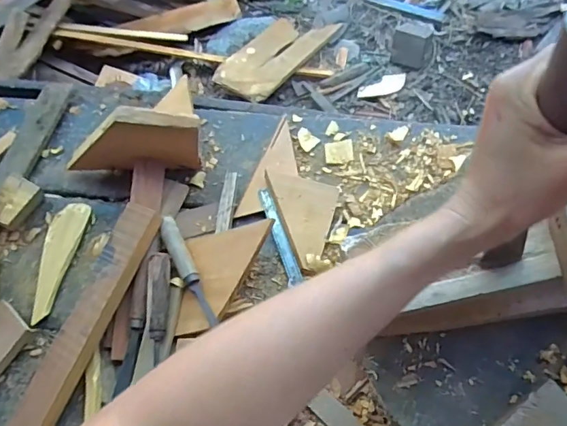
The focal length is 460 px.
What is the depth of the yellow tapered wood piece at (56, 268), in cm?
74.2
